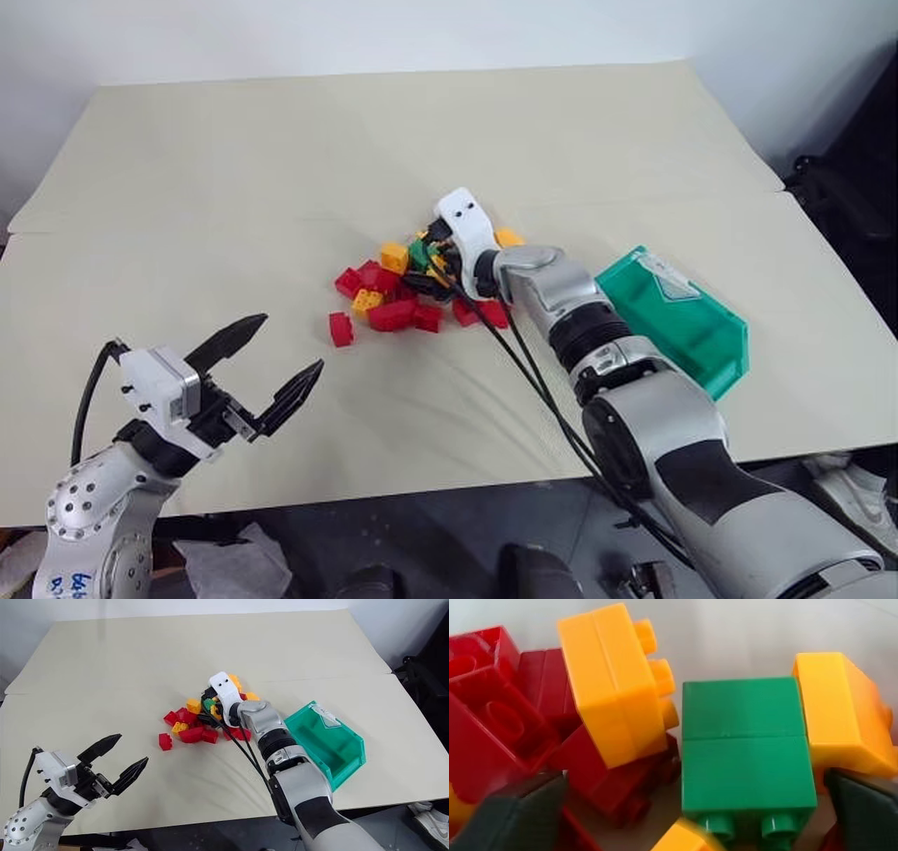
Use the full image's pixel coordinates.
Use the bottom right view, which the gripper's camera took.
In this image, the depth of the green block at <747, 752> is roughly four inches.
